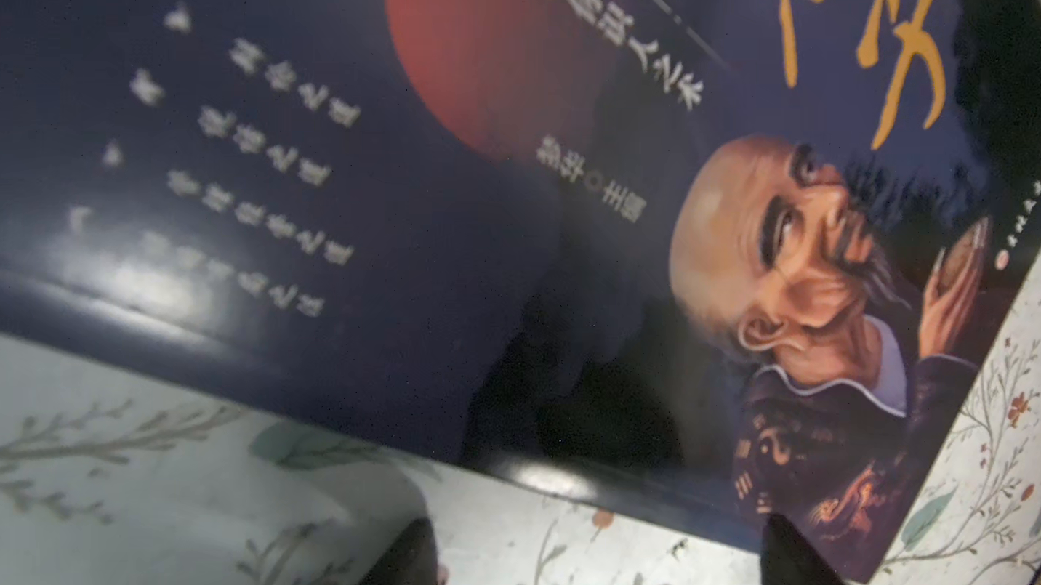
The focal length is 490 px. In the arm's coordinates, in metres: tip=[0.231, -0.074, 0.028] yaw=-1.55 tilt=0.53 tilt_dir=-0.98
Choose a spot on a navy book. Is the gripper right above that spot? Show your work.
Navy book: at (349, 130)
Spot straight below the gripper: (563, 494)
Offset right in the picture: about -0.037 m
Offset up in the picture: about 0.072 m
Picture right, in the arm's axes = (cos(yaw), sin(yaw)) = (cos(-1.55), sin(-1.55)) = (0.021, -1.000)
Picture up, in the arm's axes = (-sin(yaw), cos(yaw)) = (1.000, 0.021)
Move = offset right * picture right + offset up * picture up = -0.037 * (0.021, -1.000) + 0.072 * (1.000, 0.021) = (0.071, 0.039) m
New position = tip + move = (0.231, -0.074) + (0.071, 0.039) = (0.302, -0.035) m
Distance to move = sqrt(0.071^2 + 0.039^2) = 0.081 m
Lined up (within 0.02 m)? 0.081 >= 0.02, so no
